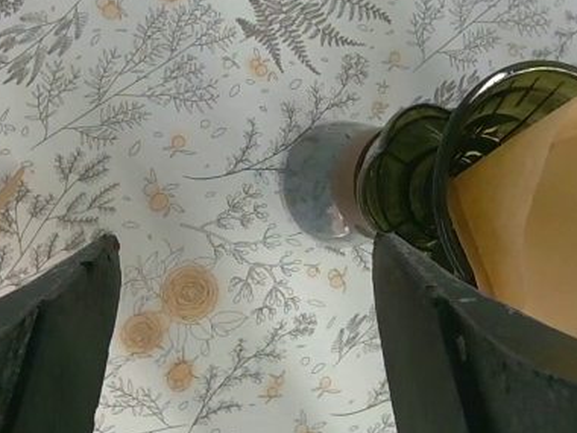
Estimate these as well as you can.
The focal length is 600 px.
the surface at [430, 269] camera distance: 122mm.
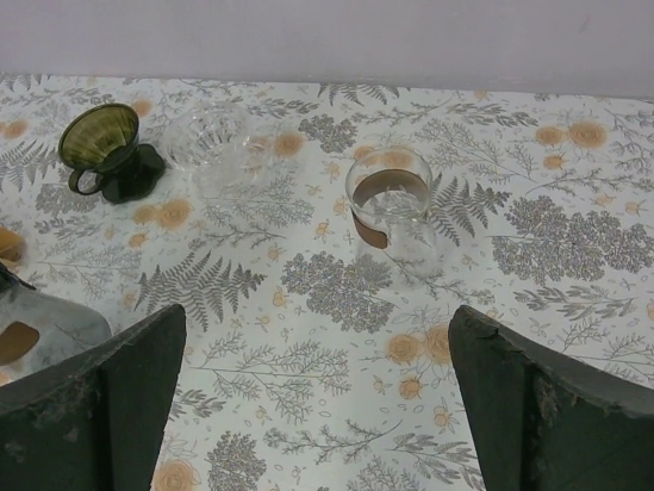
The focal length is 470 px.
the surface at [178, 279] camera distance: 540mm.
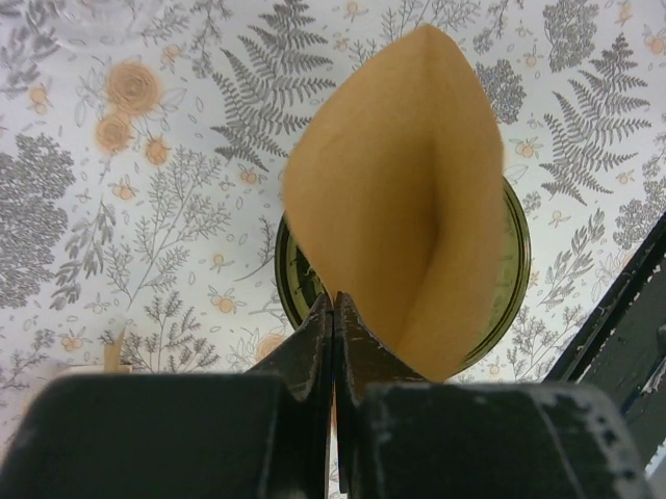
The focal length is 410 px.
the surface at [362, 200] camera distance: 146mm.
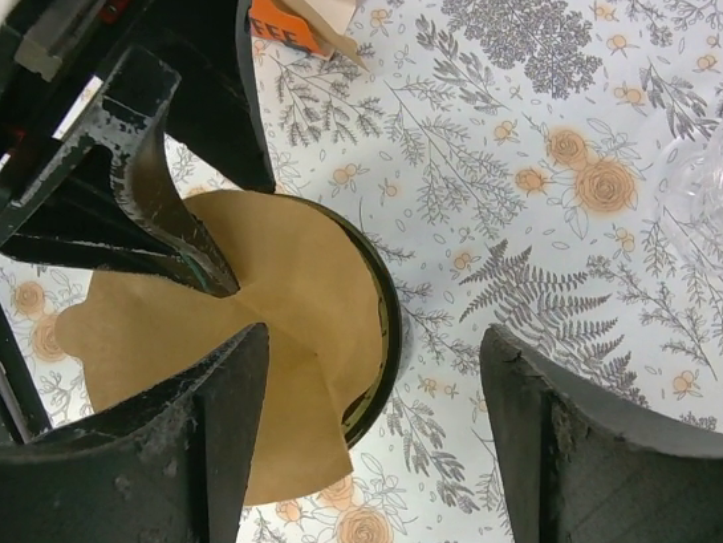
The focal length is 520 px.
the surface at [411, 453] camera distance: 375mm.
